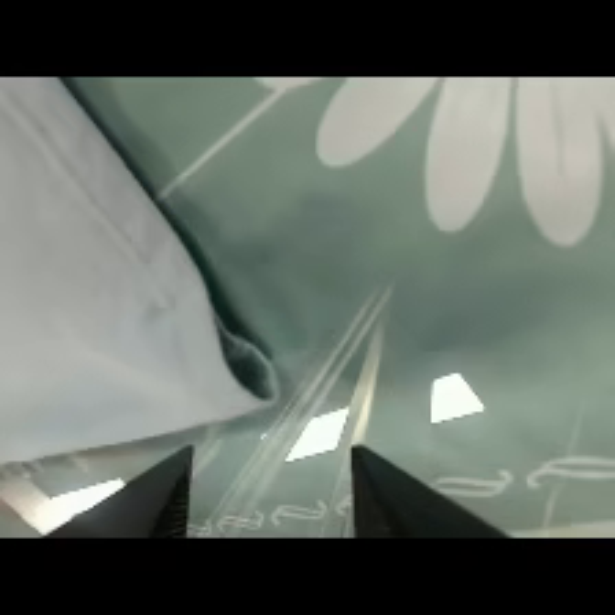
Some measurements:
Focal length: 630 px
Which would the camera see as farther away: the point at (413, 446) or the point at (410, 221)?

point at (413, 446)

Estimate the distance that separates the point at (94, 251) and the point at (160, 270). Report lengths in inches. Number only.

1.0

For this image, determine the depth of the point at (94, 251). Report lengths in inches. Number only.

8.1

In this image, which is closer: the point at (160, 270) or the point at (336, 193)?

point at (336, 193)

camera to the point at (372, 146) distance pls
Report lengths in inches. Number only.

5.7

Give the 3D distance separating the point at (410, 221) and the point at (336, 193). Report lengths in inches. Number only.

0.8

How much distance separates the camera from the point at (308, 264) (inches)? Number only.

6.9

